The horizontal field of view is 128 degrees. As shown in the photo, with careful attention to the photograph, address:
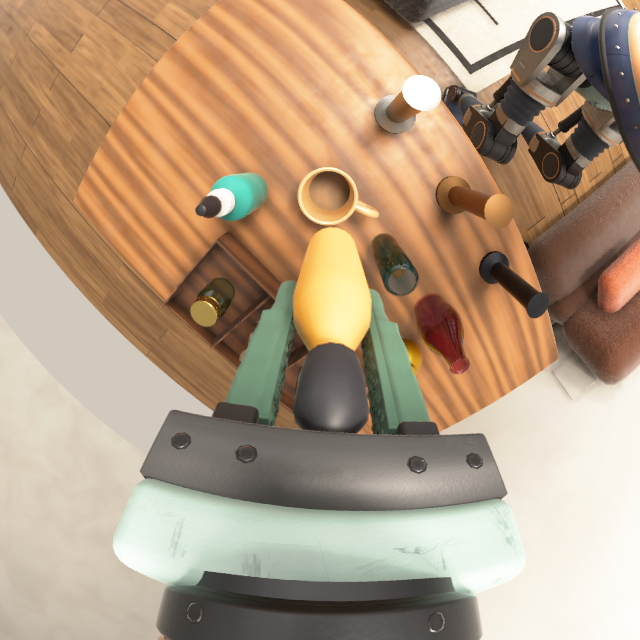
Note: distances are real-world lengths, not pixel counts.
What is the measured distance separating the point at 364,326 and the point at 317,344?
2.4 centimetres

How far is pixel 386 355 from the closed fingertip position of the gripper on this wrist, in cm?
6.9

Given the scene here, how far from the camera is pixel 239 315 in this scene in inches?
20.06

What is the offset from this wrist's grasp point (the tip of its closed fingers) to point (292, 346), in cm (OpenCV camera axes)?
(-5.7, 6.3, 37.0)

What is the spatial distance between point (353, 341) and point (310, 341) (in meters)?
0.015

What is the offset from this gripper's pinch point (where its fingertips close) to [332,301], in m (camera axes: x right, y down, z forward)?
(-0.001, 0.006, -0.064)

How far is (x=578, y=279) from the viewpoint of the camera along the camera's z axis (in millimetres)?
896

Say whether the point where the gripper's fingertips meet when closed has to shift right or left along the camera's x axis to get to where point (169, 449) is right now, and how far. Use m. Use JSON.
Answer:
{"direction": "left", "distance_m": 0.038}

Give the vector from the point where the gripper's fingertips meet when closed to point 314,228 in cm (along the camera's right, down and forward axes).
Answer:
(-1.4, -12.7, 25.7)

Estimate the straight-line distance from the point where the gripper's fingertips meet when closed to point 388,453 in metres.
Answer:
0.119

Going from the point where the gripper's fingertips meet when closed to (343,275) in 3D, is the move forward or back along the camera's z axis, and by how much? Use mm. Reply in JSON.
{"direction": "back", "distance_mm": 51}

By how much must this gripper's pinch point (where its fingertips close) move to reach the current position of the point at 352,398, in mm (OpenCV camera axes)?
(2, 32, -100)

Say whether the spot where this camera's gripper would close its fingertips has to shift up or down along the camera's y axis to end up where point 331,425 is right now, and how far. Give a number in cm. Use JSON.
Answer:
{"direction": "down", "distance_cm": 3.8}

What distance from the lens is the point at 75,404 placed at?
6.517 ft

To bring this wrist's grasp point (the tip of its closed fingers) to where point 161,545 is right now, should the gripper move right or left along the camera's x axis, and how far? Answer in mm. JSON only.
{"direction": "left", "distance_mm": 32}

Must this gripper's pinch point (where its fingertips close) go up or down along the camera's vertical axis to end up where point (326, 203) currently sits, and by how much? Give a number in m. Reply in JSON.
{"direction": "up", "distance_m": 0.158}

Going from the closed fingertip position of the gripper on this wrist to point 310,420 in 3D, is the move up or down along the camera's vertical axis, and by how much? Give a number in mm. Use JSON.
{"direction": "down", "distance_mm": 37}

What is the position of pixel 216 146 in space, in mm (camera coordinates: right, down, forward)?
(-157, -264, 361)

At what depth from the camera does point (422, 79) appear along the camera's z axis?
0.194 m

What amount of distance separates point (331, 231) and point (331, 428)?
5.88 inches
